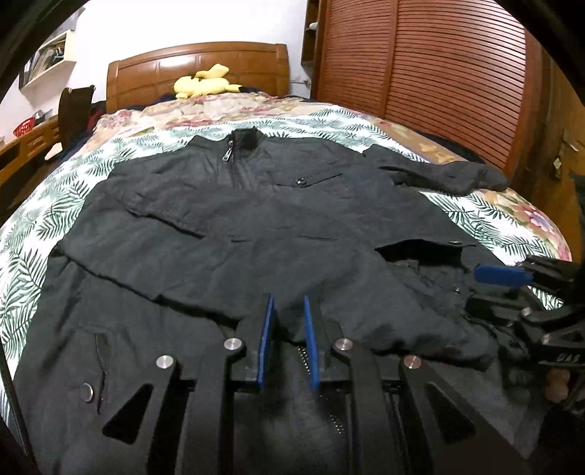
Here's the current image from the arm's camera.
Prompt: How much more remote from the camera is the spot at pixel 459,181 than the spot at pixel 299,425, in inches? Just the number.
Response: 12

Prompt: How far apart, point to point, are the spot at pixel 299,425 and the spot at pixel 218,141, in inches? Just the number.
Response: 19

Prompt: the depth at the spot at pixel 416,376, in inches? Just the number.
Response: 2

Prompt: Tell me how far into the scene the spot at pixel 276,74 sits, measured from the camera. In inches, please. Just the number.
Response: 57

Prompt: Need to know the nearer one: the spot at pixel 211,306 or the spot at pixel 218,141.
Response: spot at pixel 211,306

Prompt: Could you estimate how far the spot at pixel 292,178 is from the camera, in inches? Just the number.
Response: 13

